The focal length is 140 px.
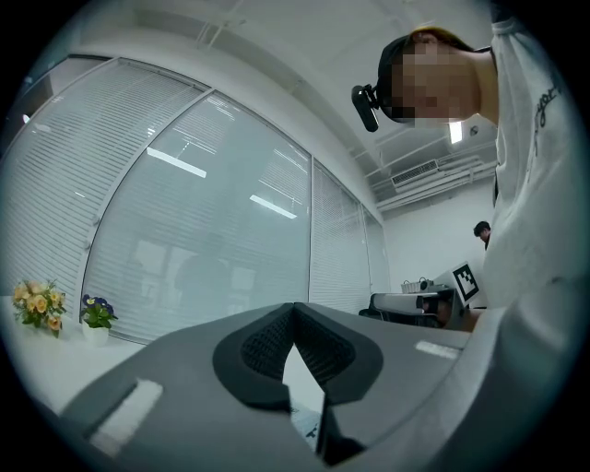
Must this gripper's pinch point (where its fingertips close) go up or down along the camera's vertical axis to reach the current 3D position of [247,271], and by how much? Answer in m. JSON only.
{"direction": "down", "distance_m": 0.126}

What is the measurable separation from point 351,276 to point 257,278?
0.922 metres

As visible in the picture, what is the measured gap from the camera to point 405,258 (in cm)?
213.2

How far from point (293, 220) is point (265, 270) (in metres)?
0.377

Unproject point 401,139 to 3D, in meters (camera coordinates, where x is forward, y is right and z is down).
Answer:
(1.766, 1.795, -1.611)

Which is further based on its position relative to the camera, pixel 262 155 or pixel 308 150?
pixel 308 150

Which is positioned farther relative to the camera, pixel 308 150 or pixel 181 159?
pixel 308 150

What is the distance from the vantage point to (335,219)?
4.117 ft

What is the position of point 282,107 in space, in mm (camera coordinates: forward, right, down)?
(1195, -149, -1370)

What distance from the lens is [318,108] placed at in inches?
65.36

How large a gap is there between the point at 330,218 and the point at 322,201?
16.4 centimetres

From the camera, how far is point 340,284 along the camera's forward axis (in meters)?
1.068

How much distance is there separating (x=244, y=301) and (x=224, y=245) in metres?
0.274

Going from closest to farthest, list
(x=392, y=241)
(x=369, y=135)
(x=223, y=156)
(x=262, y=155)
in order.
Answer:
(x=223, y=156) < (x=262, y=155) < (x=369, y=135) < (x=392, y=241)

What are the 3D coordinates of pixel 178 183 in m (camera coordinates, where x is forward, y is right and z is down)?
(0.491, -0.525, -0.222)

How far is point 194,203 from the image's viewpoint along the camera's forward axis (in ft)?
1.746

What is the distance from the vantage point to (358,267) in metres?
1.347

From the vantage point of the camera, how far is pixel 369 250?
1676 mm

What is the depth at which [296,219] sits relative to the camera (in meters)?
0.925

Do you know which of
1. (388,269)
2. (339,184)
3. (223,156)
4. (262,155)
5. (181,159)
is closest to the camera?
(181,159)

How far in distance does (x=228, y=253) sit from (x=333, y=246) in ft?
2.664

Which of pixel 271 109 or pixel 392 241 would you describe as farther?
pixel 392 241

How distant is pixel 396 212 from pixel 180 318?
3.396 metres

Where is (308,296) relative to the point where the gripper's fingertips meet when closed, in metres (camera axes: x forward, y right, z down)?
(0.709, 0.067, 0.337)

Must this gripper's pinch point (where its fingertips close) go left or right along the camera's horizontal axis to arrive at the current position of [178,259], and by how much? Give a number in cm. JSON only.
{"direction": "left", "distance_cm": 46.9}

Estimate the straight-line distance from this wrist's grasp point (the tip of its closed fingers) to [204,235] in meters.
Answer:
0.589

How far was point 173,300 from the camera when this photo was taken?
15.49 inches
